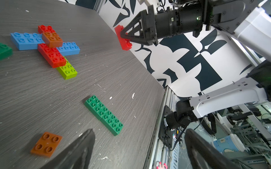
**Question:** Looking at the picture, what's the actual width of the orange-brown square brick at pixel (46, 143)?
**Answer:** Around 3.3 cm.

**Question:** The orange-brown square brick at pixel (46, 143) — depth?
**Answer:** Around 17.2 cm.

